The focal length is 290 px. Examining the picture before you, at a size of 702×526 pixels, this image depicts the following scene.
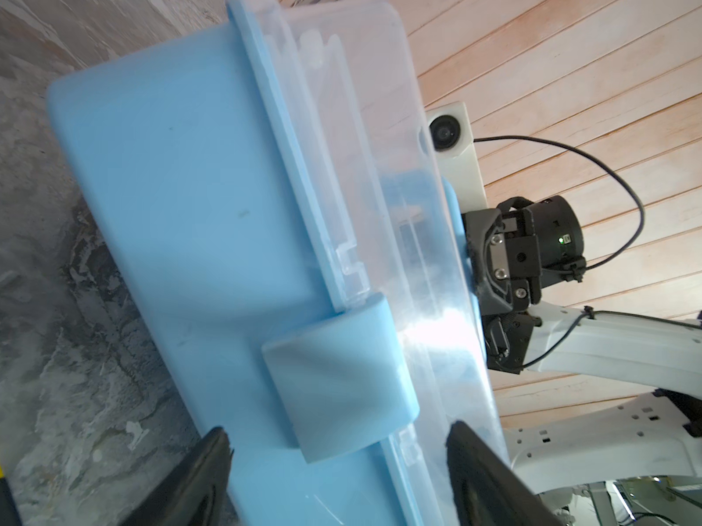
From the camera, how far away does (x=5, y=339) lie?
0.122 meters

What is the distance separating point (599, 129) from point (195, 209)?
0.723 metres

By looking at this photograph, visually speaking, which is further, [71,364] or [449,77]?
[449,77]

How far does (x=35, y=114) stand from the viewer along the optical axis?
161 mm

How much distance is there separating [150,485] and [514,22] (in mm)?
777

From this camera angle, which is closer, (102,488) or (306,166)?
(306,166)

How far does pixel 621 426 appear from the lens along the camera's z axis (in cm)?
31.9

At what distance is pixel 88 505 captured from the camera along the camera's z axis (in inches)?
5.07

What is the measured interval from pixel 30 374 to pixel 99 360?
2.7 cm

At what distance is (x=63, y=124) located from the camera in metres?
0.083

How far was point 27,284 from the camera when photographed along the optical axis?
13.5 centimetres

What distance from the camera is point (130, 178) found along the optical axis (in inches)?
3.47

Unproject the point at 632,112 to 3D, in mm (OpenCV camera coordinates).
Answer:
(495, -248, 551)

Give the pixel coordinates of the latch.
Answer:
(336,378)

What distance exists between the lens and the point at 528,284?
21.1 cm

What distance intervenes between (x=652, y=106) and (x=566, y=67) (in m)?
0.155

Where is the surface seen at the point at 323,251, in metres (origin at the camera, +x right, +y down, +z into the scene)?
(-0.010, -0.003, 0.100)

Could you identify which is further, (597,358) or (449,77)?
(449,77)
